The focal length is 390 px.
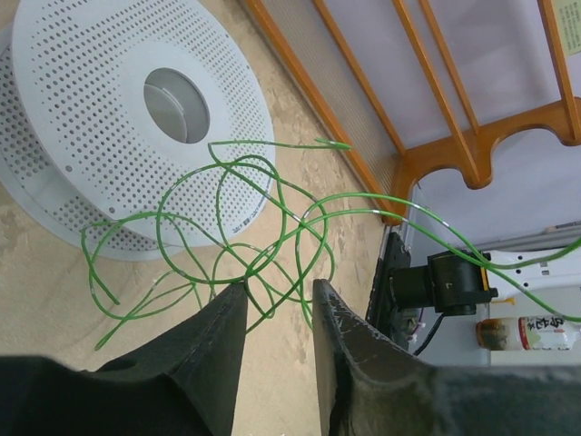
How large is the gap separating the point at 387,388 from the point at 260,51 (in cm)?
49.6

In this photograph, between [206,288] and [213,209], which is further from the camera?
[206,288]

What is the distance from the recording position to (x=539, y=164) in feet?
2.30

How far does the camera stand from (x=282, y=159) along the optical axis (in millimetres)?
472

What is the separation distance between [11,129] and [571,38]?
0.58m

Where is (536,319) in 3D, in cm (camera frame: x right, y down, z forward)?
(55.4, 22.8, 85.5)

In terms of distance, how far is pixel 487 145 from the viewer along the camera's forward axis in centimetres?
63.3

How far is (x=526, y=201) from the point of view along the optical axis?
30.20 inches

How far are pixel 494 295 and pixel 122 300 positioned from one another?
17.18 inches

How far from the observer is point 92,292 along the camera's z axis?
0.866ft

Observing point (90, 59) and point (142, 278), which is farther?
point (142, 278)

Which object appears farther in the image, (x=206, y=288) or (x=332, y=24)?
(x=332, y=24)

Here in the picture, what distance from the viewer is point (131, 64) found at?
0.815 ft

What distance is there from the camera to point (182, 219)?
25.3cm

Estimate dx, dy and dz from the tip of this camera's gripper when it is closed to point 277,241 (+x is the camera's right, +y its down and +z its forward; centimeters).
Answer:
(-1.0, -0.2, 26.0)

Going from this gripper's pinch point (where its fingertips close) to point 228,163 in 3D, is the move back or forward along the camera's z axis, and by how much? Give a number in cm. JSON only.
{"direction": "forward", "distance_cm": 14.3}

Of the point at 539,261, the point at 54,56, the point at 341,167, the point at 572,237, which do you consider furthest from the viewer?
the point at 572,237

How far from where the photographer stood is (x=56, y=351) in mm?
240

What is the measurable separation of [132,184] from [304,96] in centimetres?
35.5

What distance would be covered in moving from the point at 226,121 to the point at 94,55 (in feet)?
0.34

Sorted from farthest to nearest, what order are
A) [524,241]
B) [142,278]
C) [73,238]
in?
[524,241]
[142,278]
[73,238]

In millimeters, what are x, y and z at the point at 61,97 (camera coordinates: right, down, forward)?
(-122, -64, 209)

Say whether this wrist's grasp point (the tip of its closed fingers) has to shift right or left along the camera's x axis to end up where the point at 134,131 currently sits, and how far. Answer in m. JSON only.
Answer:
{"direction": "left", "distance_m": 0.091}

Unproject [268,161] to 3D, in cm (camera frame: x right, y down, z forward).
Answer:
(-1.9, -4.8, 33.1)

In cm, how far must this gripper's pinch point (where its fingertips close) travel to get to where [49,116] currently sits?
15.3

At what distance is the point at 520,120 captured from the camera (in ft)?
2.03

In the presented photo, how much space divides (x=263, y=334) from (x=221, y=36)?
27.2cm
